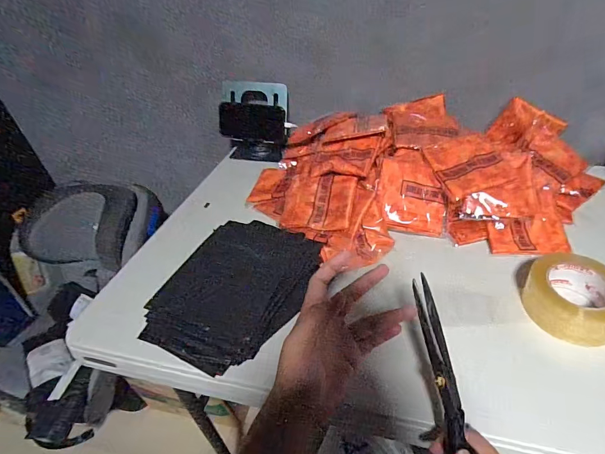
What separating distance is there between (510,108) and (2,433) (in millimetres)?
1730

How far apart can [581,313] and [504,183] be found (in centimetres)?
23.9

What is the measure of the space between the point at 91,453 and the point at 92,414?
11.9 cm

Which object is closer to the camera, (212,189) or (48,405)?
(212,189)

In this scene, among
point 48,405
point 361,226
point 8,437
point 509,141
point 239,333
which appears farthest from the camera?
point 8,437

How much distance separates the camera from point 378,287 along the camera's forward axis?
533 millimetres

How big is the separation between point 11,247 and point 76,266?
0.18 m

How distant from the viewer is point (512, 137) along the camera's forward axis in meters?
0.70

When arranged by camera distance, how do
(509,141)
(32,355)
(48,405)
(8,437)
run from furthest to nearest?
(8,437) → (32,355) → (48,405) → (509,141)

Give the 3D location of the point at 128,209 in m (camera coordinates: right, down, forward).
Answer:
(-0.494, -0.051, 1.089)

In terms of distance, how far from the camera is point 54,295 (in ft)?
4.10

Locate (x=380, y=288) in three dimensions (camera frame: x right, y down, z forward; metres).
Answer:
(0.119, 0.093, 0.534)

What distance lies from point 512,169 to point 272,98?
1.714 feet

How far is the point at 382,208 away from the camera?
0.61m

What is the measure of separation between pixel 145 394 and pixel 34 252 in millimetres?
550

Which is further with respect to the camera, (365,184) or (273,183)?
(273,183)

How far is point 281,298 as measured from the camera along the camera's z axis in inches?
19.97

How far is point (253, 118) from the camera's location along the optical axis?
84.3cm

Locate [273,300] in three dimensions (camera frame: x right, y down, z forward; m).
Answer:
(-0.038, 0.101, 0.500)

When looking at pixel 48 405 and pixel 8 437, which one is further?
pixel 8 437

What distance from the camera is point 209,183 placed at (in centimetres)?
76.0

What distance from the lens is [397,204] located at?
61.2 centimetres

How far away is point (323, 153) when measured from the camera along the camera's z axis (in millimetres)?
694
